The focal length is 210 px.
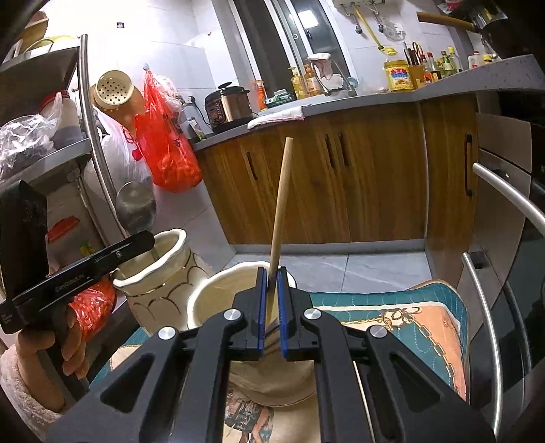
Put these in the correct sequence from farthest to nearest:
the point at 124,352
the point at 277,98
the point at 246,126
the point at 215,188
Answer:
the point at 277,98 > the point at 215,188 > the point at 246,126 > the point at 124,352

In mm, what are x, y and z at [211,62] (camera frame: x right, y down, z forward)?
(-441, -1217, 1198)

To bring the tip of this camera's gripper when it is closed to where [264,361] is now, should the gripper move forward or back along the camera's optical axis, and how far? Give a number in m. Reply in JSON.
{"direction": "back", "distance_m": 0.020}

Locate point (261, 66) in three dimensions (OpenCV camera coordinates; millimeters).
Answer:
(-72, -1269, 1352)

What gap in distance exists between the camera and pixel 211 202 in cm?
127.7

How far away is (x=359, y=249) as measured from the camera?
1.047m

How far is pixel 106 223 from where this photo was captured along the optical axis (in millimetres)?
663

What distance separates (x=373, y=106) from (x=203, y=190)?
1021 millimetres

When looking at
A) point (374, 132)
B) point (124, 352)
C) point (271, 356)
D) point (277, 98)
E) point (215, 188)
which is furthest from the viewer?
point (277, 98)

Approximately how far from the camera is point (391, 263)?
0.922 meters

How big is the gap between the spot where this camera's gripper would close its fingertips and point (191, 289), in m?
0.066

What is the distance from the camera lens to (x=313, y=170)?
93.5 cm

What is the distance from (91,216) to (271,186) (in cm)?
86.4

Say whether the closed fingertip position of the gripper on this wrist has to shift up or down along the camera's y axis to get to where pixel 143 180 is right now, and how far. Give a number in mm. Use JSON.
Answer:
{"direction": "up", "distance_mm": 211}

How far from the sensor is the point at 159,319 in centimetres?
13.4

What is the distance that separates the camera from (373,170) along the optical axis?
0.818m

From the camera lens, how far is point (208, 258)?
48.72 inches

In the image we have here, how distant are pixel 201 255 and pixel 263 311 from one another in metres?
1.182

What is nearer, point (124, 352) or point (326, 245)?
point (124, 352)

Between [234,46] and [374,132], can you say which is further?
[234,46]

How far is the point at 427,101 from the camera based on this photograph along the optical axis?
48.1 centimetres

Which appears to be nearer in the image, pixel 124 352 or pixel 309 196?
pixel 124 352

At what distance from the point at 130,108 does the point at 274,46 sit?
3.959 feet

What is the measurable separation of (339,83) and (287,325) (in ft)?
4.805

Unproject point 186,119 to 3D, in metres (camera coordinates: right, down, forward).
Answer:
(-0.443, -0.552, 0.954)

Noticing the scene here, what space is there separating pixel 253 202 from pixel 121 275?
3.341 feet

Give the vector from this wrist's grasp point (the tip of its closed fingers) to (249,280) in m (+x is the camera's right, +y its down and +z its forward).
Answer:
(-0.017, 0.009, 0.032)
